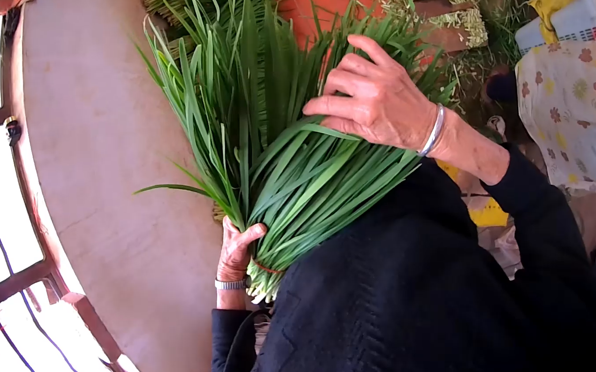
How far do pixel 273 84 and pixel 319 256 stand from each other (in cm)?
19.9

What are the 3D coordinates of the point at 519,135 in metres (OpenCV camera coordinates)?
(1.156, -0.227, 1.034)

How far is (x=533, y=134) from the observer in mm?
785

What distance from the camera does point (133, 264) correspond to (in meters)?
0.730

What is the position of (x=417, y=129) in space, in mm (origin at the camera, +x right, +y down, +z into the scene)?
(118, -53, 245)

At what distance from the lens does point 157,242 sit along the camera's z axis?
2.882 feet

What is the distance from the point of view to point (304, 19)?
1.090 metres

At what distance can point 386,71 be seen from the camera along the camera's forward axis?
237mm

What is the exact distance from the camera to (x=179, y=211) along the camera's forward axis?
1.030 metres

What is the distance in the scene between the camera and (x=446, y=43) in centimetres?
90.1

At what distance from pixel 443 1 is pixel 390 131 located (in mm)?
1072

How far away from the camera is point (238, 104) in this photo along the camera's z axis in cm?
26.8

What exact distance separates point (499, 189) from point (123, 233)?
3.030ft

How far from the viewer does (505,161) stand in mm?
241

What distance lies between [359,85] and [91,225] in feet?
2.563

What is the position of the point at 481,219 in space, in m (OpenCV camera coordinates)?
(0.819, 0.168, 0.997)
